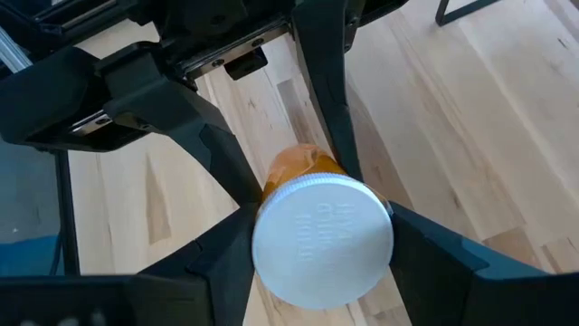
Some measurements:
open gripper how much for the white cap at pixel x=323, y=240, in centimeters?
4.3 cm
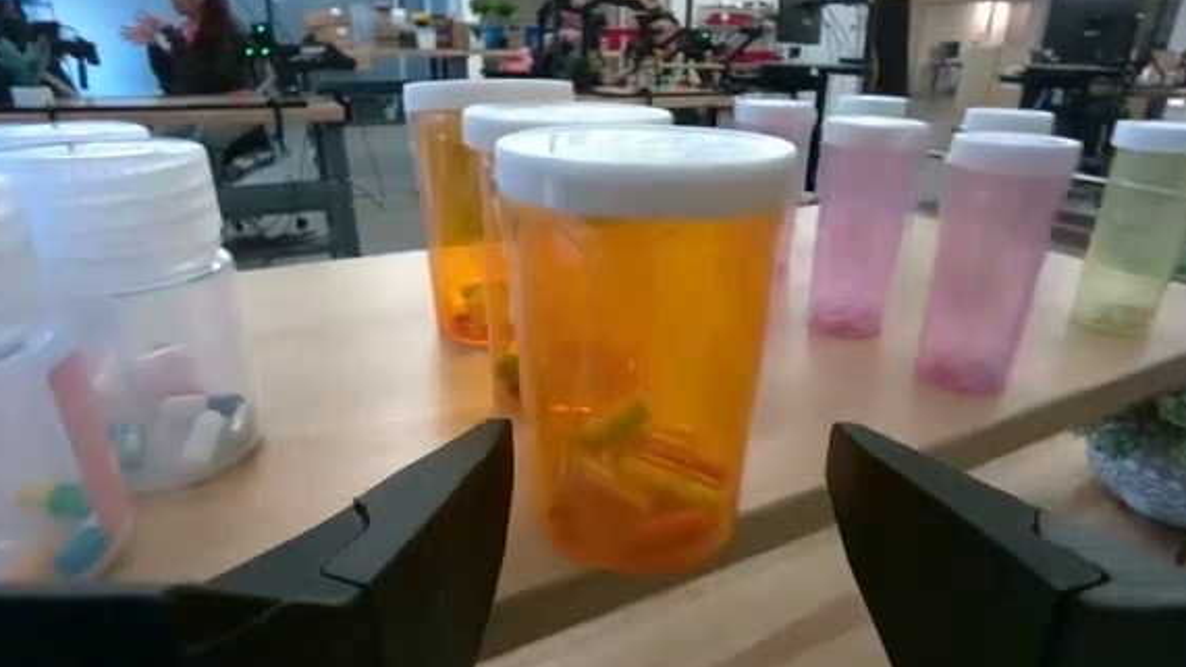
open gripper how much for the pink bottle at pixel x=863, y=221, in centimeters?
2.3 cm
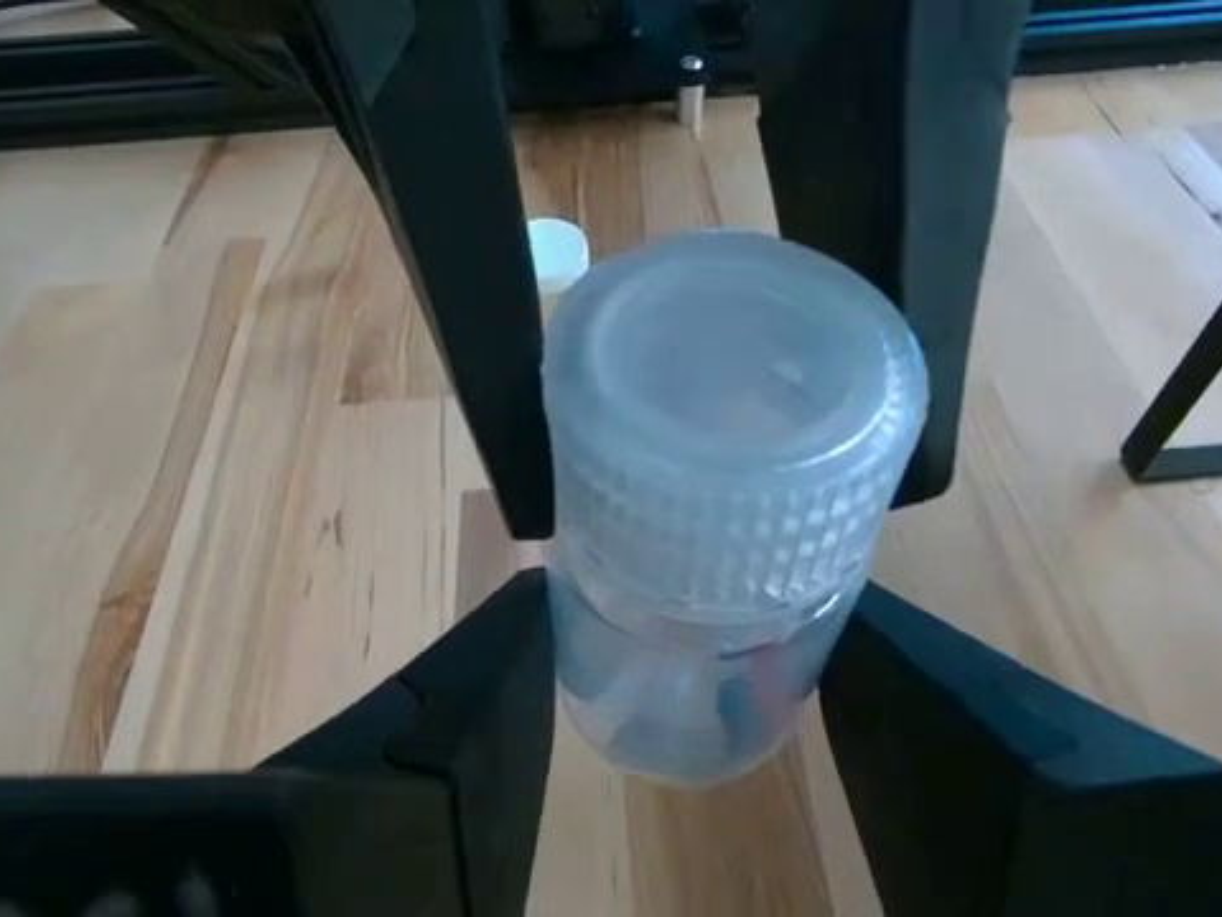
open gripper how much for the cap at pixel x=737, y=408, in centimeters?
2.9 cm
